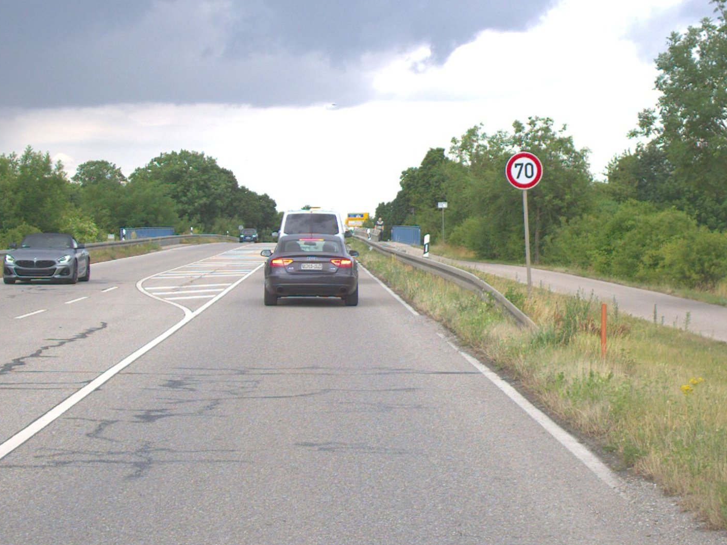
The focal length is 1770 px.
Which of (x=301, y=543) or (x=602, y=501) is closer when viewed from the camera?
(x=301, y=543)

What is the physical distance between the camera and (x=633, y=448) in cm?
1150

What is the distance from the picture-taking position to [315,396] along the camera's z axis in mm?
15772

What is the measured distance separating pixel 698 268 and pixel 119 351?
27.0 metres

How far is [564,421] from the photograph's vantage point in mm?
14059

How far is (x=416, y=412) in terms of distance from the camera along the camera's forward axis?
14547mm

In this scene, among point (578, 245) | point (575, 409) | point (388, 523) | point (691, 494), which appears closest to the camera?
point (388, 523)

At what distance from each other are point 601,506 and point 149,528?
2.56m

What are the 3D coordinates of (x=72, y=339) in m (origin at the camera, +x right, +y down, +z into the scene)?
(-3.82, 0.87, 23.12)

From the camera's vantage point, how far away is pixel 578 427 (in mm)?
13531

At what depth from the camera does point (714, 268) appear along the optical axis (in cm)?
4533

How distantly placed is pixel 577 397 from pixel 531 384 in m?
2.52

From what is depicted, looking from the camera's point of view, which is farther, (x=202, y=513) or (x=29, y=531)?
(x=202, y=513)

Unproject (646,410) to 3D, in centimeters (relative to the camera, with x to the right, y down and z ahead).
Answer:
(201, 97, 1259)

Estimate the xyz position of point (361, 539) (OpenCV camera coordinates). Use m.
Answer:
(-0.01, 1.31, 8.69)

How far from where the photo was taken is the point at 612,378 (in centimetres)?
1458

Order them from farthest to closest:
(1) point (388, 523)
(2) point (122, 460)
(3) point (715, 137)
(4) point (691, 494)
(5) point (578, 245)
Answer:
1. (5) point (578, 245)
2. (3) point (715, 137)
3. (2) point (122, 460)
4. (4) point (691, 494)
5. (1) point (388, 523)

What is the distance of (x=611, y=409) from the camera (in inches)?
523

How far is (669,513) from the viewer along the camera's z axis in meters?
9.51

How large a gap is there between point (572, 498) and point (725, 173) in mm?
26408

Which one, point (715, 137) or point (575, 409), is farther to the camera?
point (715, 137)

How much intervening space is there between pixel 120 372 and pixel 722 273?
1193 inches

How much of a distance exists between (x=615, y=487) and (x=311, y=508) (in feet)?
6.48
